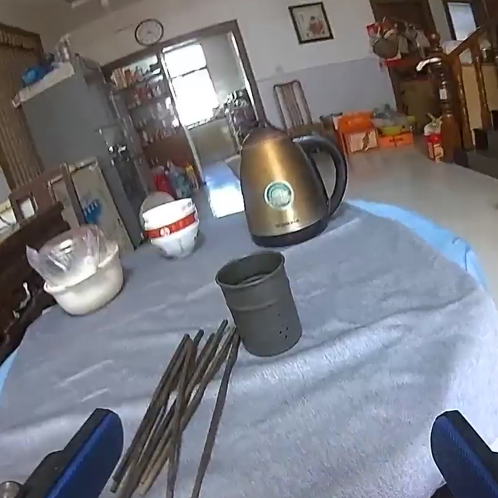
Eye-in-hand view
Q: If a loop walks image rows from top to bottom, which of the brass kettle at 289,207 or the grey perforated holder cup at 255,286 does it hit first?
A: the brass kettle
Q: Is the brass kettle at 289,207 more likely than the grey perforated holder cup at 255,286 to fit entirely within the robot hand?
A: no
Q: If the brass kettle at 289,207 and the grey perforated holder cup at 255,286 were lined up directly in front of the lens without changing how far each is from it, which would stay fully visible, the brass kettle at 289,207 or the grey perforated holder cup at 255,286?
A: the grey perforated holder cup
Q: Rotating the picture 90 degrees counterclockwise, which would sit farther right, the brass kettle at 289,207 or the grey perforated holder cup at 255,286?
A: the grey perforated holder cup
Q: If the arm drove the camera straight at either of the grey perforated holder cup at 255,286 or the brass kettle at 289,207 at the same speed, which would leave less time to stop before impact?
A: the grey perforated holder cup
